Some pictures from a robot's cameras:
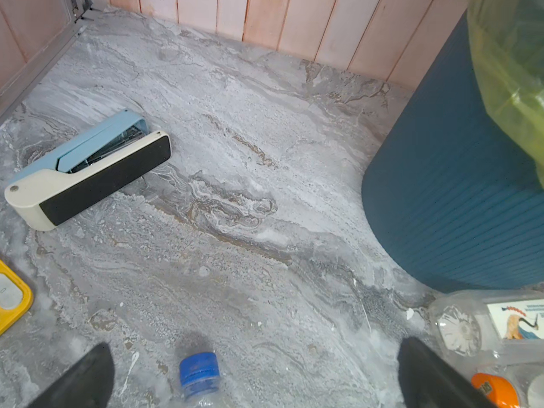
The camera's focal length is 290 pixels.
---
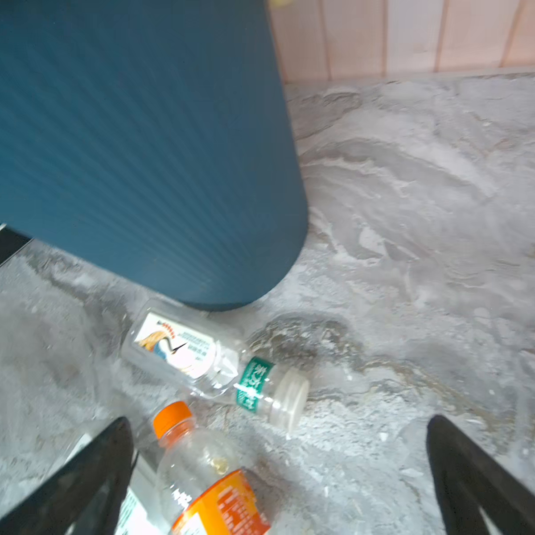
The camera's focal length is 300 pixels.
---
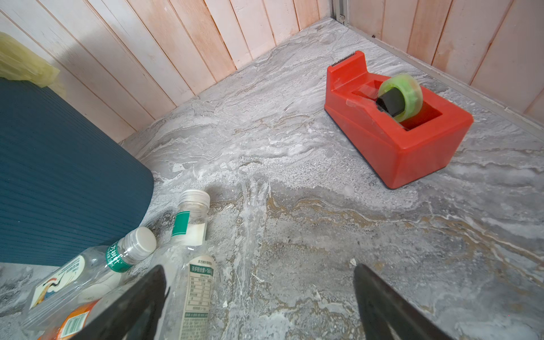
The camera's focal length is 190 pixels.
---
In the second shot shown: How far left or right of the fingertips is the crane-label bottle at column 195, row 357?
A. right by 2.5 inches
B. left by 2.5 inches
B
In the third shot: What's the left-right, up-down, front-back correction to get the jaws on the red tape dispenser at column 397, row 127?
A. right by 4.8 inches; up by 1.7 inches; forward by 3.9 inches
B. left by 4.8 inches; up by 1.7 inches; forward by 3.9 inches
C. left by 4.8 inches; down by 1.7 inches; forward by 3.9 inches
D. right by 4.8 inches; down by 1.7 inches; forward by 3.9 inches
A
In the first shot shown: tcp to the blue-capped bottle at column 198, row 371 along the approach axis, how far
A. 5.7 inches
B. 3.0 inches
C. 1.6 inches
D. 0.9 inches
B
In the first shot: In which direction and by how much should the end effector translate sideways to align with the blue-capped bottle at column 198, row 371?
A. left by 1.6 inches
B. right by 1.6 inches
A
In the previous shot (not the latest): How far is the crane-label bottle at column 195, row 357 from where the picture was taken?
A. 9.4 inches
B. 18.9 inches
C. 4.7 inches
A
